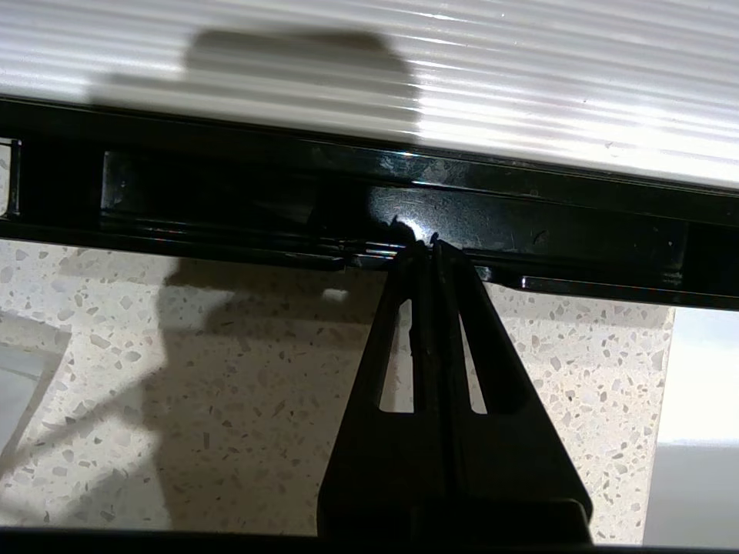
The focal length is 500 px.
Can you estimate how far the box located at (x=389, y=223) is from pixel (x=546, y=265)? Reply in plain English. Looks like 0.054 metres.
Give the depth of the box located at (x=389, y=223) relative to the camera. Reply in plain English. That's 0.163 metres.
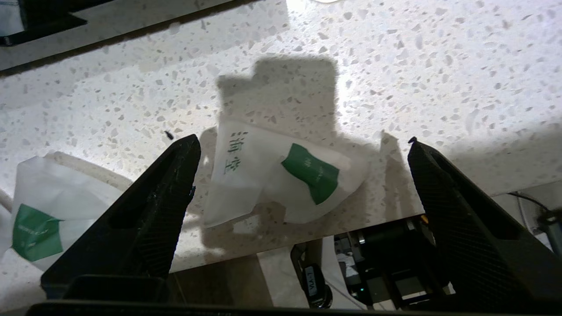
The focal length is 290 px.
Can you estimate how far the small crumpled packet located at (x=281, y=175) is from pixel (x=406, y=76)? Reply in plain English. Looks like 0.090 metres.
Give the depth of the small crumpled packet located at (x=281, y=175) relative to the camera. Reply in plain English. That's 0.129 metres.
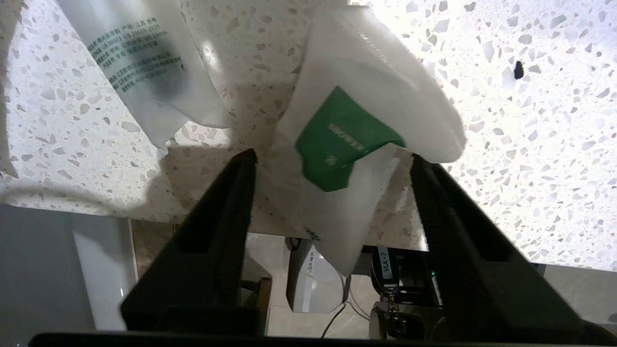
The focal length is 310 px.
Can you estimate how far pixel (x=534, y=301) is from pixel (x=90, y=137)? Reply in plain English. Looks like 0.160 metres.
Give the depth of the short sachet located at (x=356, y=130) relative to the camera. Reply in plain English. That's 0.097 metres.
